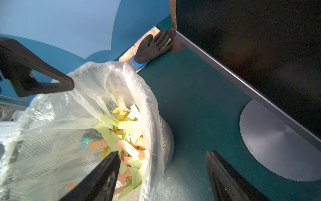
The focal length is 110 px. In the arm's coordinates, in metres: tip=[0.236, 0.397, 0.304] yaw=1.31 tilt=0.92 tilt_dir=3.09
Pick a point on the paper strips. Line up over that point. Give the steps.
Paper strips: pixel (125, 132)
Spot straight below the gripper: (186, 152)
Gap right in the image ≈ -0.166 m
Gap up in the image ≈ 0.049 m
Image right, in the arm's axes = (cos(yaw), sin(yaw)) = (cos(1.31), sin(1.31)) = (0.258, 0.966)
Image up, in the arm's axes = (-sin(yaw), cos(yaw)) = (-0.966, 0.258)
Move = gap right × image right + gap up × image up = -0.166 × (0.258, 0.966) + 0.049 × (-0.966, 0.258) = (-0.090, -0.148) m
Target = tip + move = (0.236, 0.397) + (-0.090, -0.148) = (0.146, 0.249) m
Length of the move = √((-0.090)² + (-0.148)²) = 0.173 m
Lined up before the move (within 0.02 m)? 0.173 ≥ 0.02, so no
